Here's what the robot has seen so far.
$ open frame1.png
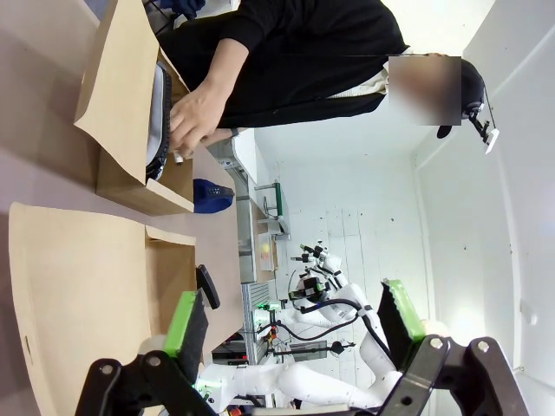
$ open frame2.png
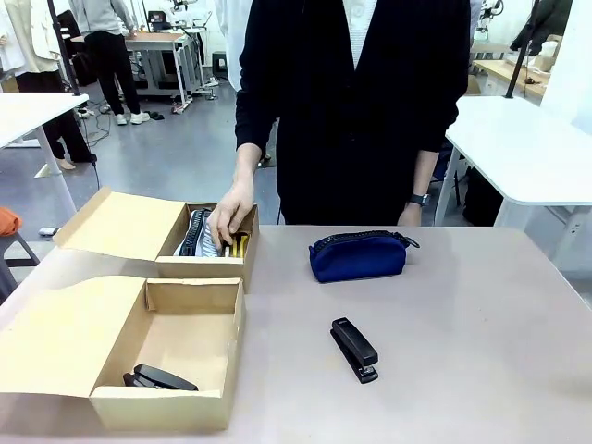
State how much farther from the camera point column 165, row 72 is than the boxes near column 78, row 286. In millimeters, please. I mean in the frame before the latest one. Approximately 200 millimetres.
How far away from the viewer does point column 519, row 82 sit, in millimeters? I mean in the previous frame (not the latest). Approximately 1414 millimetres.
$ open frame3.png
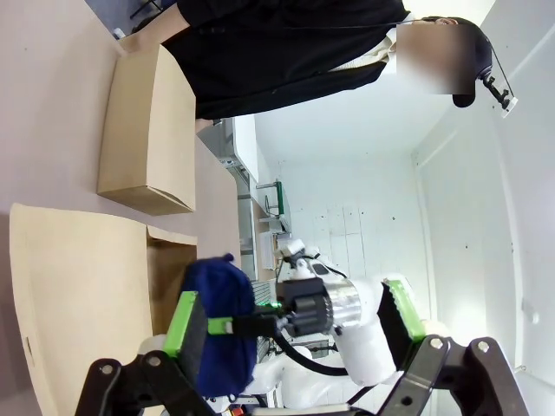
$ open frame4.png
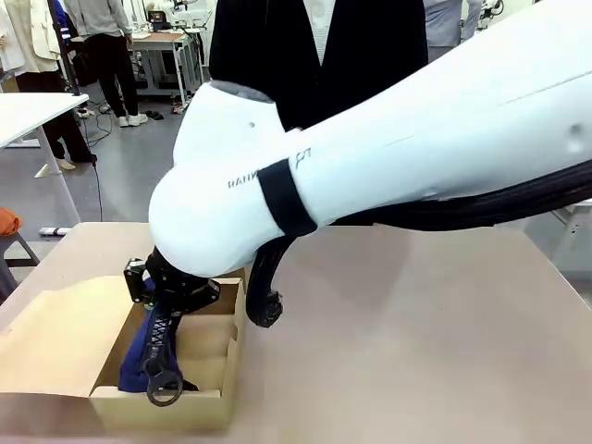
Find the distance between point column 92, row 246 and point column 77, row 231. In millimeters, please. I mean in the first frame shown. Approximately 24 millimetres.
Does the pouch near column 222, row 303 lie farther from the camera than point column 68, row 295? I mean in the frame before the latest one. Yep.
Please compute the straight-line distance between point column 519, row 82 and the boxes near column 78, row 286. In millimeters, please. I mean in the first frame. Approximately 2234 millimetres.
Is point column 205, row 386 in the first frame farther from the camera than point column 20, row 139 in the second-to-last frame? Yep.
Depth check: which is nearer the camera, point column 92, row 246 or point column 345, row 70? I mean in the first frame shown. Point column 92, row 246.
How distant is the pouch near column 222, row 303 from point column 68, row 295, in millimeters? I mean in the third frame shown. Approximately 232 millimetres.
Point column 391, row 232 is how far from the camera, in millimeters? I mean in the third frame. Approximately 3088 millimetres.
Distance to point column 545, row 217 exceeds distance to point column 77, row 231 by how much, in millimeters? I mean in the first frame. Approximately 1087 millimetres.
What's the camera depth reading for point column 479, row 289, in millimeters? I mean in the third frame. Approximately 2069 millimetres.
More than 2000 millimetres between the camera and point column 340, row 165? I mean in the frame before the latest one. Yep.
